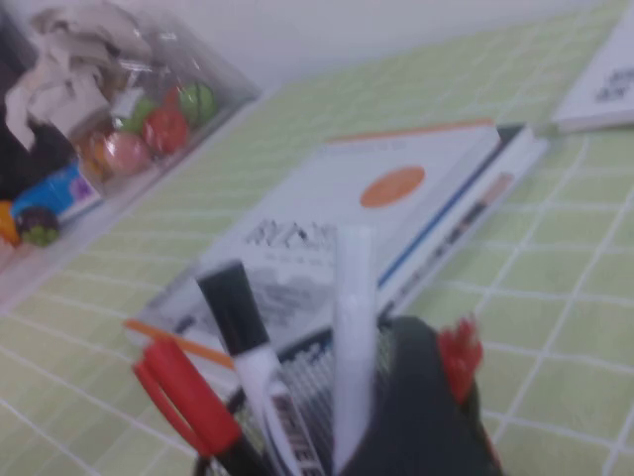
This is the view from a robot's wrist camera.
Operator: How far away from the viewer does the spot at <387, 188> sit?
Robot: Around 17.1 inches.
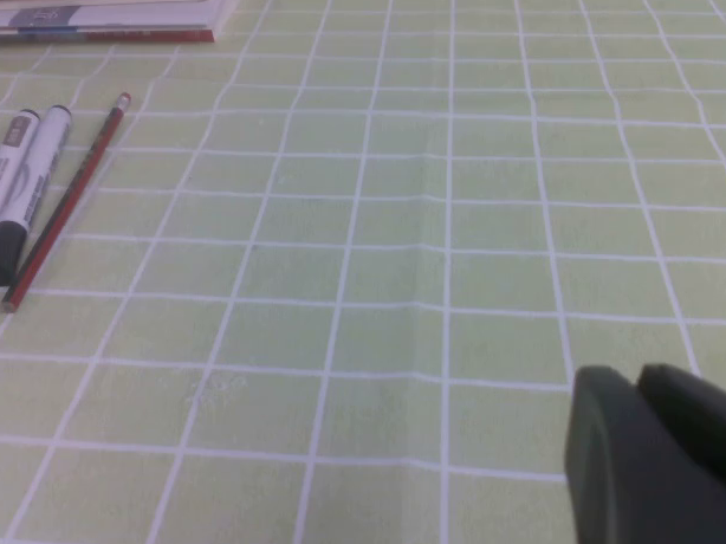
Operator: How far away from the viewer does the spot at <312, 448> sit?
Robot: Around 10.1 inches.
